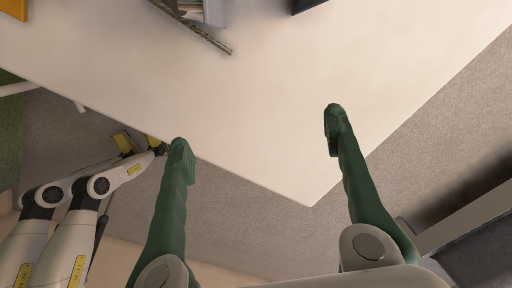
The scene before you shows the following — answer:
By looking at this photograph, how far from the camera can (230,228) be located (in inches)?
64.65

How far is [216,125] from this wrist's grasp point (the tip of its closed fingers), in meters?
0.20

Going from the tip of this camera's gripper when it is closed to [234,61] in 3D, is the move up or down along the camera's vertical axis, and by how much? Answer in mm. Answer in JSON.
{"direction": "up", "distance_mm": 126}

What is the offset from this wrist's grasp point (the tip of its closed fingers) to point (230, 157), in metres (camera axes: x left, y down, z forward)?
(0.054, 0.037, 0.219)

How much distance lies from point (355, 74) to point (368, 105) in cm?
6.8

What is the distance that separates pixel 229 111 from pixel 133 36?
0.18 meters

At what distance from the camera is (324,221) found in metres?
1.64

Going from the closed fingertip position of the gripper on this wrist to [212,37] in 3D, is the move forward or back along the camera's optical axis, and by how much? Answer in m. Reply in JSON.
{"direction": "forward", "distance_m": 0.101}

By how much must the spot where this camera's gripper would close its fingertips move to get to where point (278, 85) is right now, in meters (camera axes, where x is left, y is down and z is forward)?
(-0.039, -0.093, 0.147)

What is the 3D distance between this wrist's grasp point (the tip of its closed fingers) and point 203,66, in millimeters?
194

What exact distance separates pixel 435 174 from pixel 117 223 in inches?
100.54

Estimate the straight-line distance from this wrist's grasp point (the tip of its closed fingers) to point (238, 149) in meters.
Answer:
0.21

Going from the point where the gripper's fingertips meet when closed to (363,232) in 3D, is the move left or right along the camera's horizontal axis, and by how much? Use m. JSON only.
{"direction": "right", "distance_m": 0.038}

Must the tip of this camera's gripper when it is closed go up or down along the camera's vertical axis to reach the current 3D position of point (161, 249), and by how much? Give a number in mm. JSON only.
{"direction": "down", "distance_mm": 55}

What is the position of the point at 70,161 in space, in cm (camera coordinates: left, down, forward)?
(122.9, 11.6, 123.5)

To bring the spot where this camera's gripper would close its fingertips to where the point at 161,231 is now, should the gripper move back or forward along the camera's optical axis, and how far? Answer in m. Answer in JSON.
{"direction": "back", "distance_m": 0.086}

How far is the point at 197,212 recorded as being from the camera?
152.4 centimetres

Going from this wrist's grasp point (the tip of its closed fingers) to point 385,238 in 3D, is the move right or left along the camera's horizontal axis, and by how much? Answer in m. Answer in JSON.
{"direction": "right", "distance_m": 0.044}

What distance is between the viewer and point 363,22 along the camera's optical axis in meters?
0.28

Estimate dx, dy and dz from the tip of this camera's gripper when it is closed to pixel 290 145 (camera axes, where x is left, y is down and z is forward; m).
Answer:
(-0.072, 0.011, 0.209)
